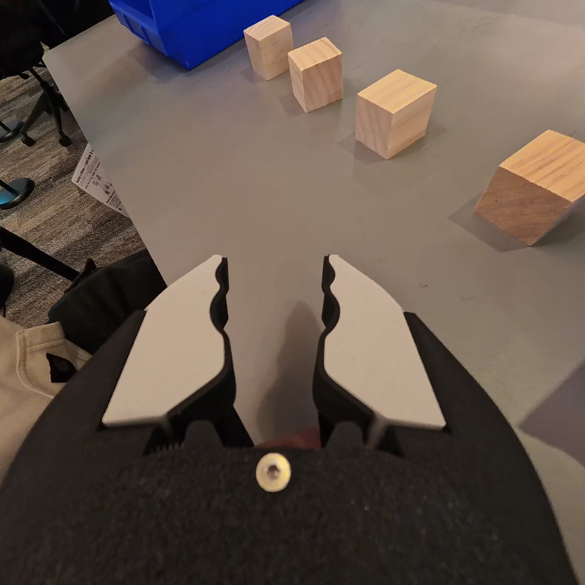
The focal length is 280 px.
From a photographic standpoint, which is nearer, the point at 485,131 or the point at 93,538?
the point at 93,538

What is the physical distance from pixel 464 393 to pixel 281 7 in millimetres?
513

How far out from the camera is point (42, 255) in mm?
589

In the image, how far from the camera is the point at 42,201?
153.8cm

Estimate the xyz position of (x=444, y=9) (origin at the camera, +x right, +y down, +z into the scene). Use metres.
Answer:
(0.167, -0.313, 0.303)

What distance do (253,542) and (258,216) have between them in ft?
0.680

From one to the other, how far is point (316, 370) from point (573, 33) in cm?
38.6

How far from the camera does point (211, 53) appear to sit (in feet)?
1.154

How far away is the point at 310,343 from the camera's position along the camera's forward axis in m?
0.173

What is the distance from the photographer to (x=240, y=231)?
0.722 feet

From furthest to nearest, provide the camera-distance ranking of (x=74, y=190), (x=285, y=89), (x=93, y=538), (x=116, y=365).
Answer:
(x=74, y=190) → (x=285, y=89) → (x=116, y=365) → (x=93, y=538)

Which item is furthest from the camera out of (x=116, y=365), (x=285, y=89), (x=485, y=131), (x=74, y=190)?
(x=74, y=190)

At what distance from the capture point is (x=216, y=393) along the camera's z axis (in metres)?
0.070

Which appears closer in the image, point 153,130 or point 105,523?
point 105,523

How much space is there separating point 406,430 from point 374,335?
0.091 feet

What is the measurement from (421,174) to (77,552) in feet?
0.816

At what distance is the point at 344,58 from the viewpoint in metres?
0.299

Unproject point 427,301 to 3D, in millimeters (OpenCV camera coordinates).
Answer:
(79, 4, 172)

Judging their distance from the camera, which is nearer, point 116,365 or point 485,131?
point 116,365

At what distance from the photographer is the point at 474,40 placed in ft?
0.886

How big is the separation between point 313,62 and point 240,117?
3.57 inches

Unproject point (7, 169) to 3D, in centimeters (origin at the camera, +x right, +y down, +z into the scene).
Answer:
(-197.2, -85.2, 177.3)

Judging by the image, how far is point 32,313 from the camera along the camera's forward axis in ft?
3.866
